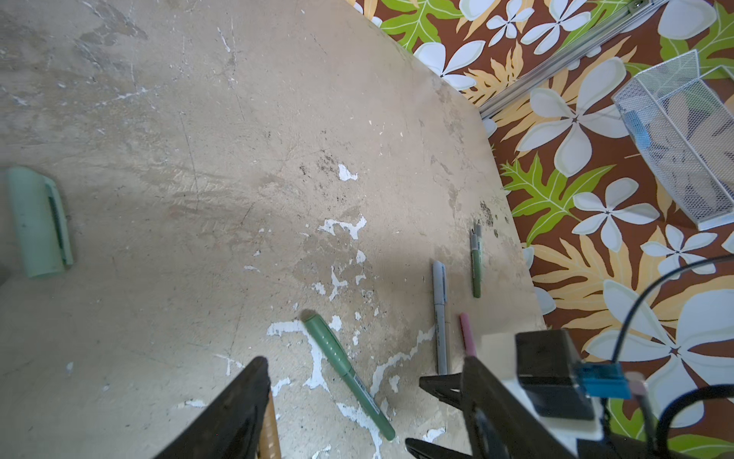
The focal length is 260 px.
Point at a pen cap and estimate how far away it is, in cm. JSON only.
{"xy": [317, 327], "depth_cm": 22.1}
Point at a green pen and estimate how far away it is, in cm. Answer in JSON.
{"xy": [475, 240], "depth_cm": 47.4}
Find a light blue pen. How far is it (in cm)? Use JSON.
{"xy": [439, 270], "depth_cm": 36.4}
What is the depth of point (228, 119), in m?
0.237
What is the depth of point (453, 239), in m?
0.439
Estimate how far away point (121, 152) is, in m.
0.178
